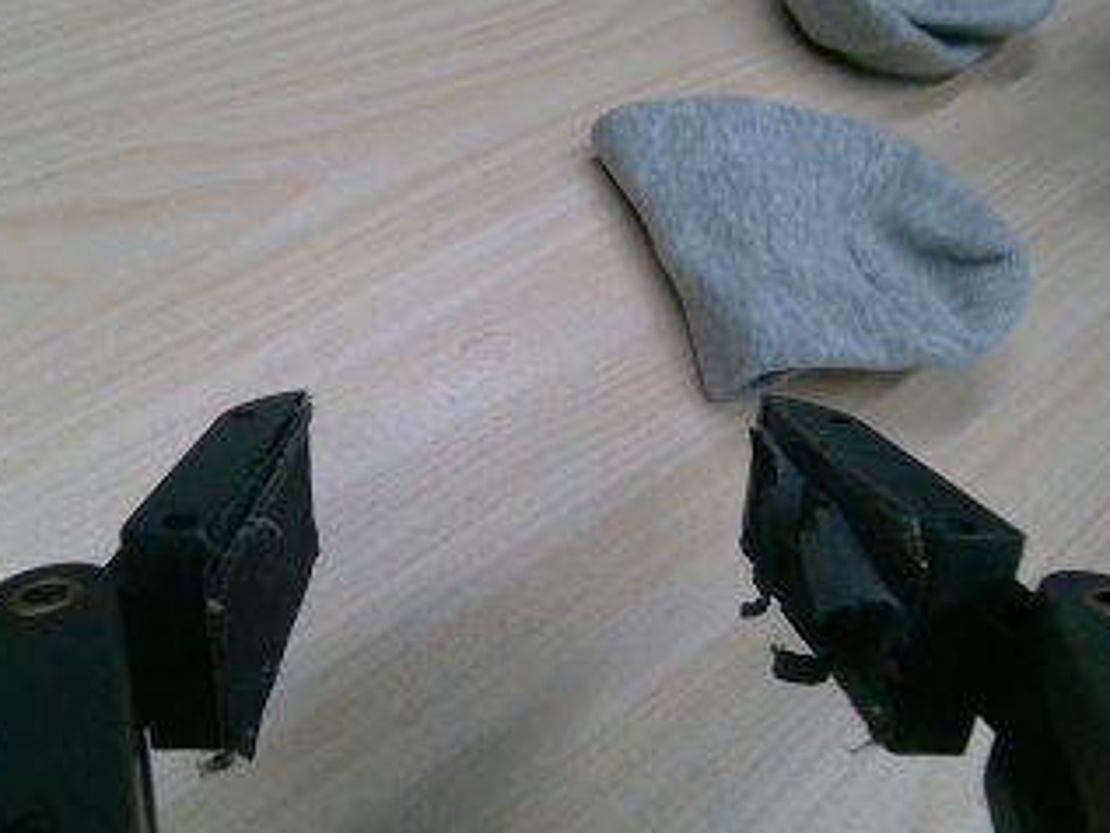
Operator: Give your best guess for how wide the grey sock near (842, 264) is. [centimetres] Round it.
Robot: It's about 7 centimetres across.
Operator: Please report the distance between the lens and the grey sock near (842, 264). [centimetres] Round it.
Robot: I'd say 16 centimetres.
